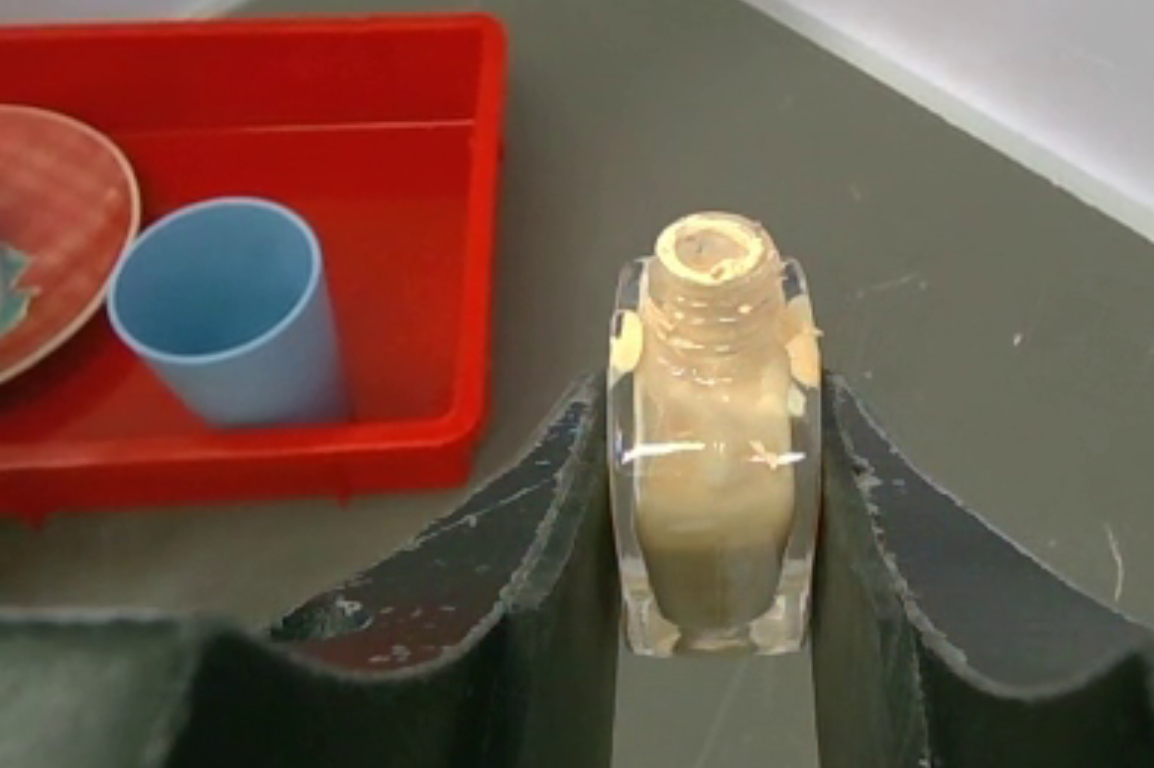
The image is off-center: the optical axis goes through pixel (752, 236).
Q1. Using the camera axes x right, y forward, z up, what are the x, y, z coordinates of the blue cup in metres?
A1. (-0.249, 0.551, -0.035)

